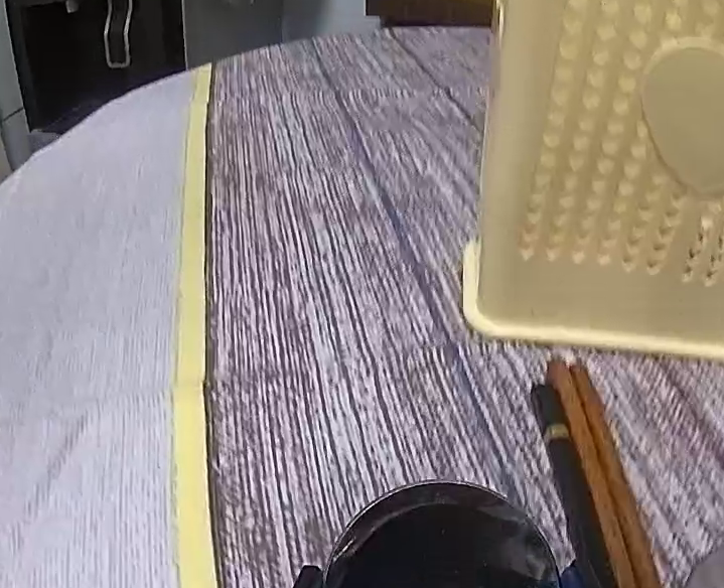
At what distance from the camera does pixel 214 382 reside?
20.3cm

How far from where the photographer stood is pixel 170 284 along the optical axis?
24.7 centimetres

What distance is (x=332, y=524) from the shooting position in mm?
160

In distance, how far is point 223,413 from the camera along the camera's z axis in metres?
0.192

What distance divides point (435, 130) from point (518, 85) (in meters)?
0.206

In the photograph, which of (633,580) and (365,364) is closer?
(633,580)

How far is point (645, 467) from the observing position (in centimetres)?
17.2

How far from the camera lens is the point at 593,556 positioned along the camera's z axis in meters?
0.145

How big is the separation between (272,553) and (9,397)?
123 mm

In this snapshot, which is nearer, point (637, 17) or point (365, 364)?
point (637, 17)

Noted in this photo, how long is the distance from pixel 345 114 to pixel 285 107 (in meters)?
0.041

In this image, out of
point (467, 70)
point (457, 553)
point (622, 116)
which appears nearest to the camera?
point (457, 553)

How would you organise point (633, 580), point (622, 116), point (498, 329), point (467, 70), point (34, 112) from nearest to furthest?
1. point (633, 580)
2. point (622, 116)
3. point (498, 329)
4. point (467, 70)
5. point (34, 112)

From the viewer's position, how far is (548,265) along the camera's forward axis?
198 millimetres

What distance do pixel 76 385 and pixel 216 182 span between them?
14.2 centimetres

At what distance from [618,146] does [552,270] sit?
0.051 meters

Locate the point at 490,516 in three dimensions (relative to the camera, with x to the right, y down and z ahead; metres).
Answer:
(0.023, 0.040, 0.105)

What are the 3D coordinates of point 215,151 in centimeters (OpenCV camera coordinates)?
(-8.4, -8.3, 34.1)

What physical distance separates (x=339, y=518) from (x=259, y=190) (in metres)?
0.191

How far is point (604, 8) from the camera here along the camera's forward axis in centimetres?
14.0

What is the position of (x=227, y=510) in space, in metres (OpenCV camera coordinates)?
(-0.039, 0.059, 0.163)

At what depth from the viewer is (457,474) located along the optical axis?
6.79 inches

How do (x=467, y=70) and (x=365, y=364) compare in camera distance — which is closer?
(x=365, y=364)
